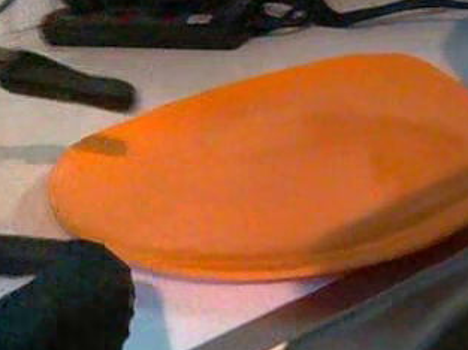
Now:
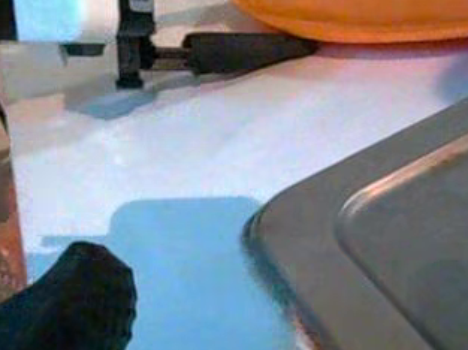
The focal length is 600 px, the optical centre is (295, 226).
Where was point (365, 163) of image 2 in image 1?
out of view
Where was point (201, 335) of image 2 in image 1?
out of view
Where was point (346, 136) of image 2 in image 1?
[202, 317]
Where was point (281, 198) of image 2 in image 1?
out of view
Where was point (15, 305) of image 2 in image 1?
on the gripper
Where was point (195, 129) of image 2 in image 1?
hidden
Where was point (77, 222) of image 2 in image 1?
out of view
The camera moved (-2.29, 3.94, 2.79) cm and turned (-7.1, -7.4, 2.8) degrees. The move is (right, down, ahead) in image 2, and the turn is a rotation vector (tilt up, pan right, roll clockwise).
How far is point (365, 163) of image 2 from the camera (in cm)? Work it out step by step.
Match in image 1: out of view, so can't triangulate
Depth: about 19.5 cm
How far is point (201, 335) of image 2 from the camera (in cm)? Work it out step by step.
Match in image 1: out of view, so can't triangulate
Depth: about 16.1 cm
